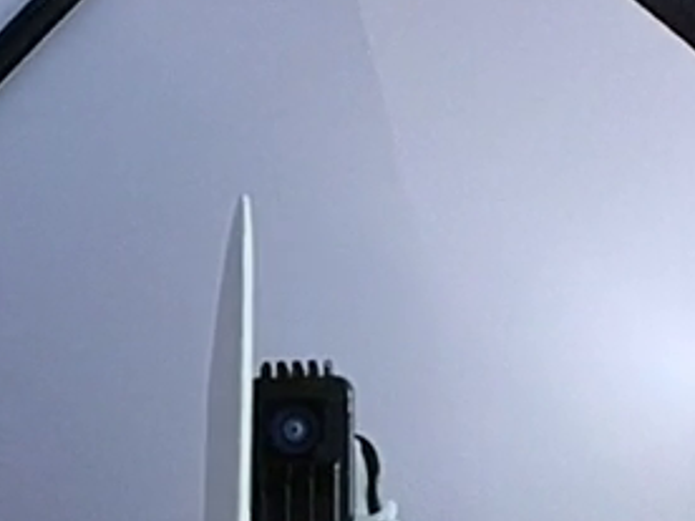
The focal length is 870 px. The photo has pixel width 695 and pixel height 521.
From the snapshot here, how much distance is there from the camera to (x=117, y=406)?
31.73 inches

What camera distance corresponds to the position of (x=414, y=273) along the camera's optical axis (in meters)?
0.83

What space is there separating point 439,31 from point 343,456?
0.69m

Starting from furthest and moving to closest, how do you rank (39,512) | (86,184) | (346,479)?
(86,184), (39,512), (346,479)

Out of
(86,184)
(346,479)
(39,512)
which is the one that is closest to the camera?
(346,479)

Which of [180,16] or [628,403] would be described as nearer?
[628,403]

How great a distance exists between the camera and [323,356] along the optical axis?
2.666ft

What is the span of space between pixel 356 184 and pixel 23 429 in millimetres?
409

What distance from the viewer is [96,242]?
841 mm

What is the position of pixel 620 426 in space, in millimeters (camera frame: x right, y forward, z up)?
(264, 794, -155)

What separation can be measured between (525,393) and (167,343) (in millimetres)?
346

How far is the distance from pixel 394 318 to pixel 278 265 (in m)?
0.12

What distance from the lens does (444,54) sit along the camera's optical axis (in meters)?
0.87

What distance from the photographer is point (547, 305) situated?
0.82m

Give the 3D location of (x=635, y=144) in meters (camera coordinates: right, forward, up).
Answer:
(0.294, 0.844, 0.117)

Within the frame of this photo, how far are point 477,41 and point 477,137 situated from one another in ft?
0.34

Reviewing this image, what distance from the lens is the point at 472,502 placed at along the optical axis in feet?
2.57

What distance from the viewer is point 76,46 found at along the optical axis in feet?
2.91

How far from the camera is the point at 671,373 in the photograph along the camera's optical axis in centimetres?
80.2

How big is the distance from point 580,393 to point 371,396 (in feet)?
0.66

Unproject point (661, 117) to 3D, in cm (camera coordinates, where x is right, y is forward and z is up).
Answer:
(32.5, 84.8, 14.7)

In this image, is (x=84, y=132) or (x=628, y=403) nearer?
(x=628, y=403)

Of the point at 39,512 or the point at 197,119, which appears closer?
the point at 39,512
